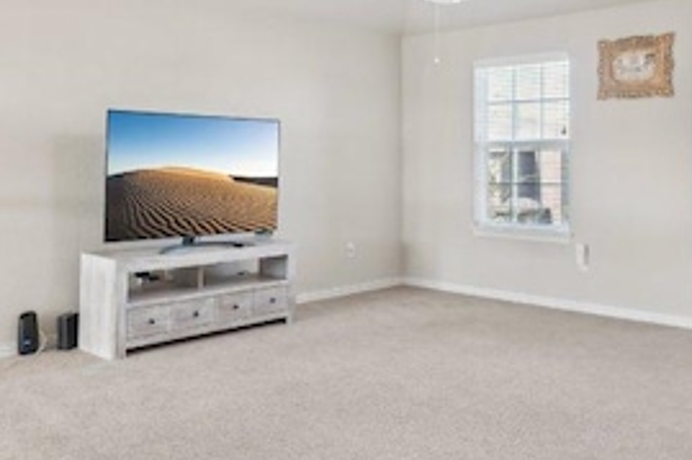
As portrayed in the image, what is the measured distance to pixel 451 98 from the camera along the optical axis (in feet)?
22.1

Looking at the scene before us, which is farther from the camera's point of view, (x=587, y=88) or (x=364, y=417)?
(x=587, y=88)

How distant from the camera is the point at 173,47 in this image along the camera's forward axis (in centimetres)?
531

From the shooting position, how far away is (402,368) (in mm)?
4351

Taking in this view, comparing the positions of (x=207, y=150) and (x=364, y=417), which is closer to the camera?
(x=364, y=417)

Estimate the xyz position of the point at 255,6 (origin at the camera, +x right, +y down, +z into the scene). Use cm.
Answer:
(-70, -173, 565)

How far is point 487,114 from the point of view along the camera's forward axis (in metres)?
6.56

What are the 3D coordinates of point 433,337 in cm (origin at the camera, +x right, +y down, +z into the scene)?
(56, 68, 508)

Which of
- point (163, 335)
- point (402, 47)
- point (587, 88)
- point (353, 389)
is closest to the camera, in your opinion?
point (353, 389)

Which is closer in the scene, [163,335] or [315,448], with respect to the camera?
[315,448]

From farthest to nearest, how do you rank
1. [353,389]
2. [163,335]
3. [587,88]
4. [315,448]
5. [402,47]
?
[402,47], [587,88], [163,335], [353,389], [315,448]

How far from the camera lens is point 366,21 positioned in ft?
21.1

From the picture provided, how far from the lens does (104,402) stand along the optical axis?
3.72m

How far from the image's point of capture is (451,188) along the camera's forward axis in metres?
6.76

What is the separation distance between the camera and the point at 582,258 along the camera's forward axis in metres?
5.97

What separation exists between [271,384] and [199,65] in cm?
257

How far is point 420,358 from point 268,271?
1428 millimetres

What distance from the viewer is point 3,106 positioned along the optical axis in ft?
14.7

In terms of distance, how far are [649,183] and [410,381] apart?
8.57 feet

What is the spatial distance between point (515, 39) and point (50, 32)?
3.68 m

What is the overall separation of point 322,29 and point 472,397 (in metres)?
3.60

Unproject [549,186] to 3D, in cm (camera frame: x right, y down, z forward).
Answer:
(163, -38, 624)

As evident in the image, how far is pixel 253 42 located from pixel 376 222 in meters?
2.03
